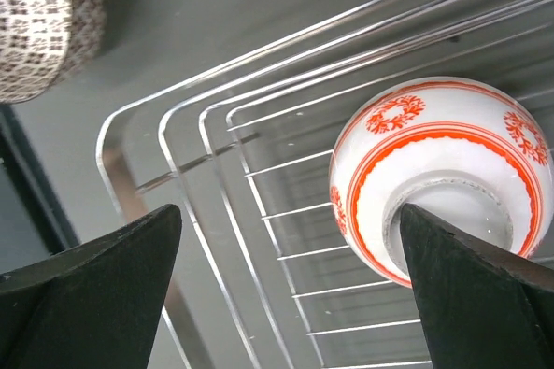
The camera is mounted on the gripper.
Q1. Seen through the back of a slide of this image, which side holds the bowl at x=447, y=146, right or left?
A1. left

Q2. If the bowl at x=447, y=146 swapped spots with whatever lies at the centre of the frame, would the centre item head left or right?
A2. right

